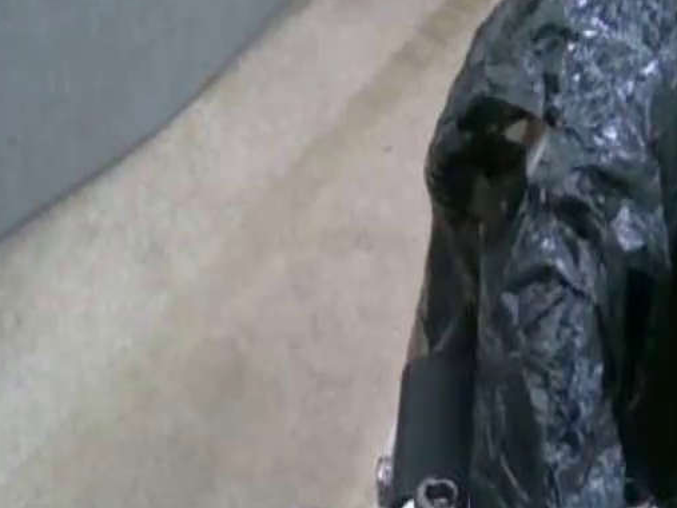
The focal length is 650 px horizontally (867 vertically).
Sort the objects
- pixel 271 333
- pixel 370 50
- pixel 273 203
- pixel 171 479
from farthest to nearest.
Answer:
pixel 370 50, pixel 273 203, pixel 271 333, pixel 171 479

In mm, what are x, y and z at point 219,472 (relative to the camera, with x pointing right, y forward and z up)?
(-90, 514, -127)

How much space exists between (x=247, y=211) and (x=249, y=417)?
0.596 ft

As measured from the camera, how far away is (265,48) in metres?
0.81

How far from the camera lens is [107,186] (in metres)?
0.67

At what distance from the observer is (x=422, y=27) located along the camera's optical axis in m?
0.89

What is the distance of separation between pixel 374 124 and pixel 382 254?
155mm

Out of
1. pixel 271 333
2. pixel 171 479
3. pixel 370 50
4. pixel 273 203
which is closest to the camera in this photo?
pixel 171 479

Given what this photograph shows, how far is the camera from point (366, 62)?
829 millimetres

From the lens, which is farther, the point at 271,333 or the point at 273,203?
the point at 273,203

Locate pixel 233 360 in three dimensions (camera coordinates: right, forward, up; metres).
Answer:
(-0.088, 0.571, -0.068)

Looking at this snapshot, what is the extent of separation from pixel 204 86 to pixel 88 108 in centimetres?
15.3

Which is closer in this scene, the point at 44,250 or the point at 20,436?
the point at 20,436

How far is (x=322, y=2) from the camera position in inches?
34.83

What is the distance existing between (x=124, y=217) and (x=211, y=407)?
7.19 inches

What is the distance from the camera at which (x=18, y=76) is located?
1.839 feet

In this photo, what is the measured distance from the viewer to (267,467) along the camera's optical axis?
520mm

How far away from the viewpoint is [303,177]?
0.70 m

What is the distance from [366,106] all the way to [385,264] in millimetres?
189

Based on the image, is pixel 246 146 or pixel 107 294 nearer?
pixel 107 294

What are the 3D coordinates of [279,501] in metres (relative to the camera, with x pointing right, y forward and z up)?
(-0.044, 0.503, -0.143)

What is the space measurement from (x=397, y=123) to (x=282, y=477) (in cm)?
37.3

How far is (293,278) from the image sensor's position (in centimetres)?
62.9
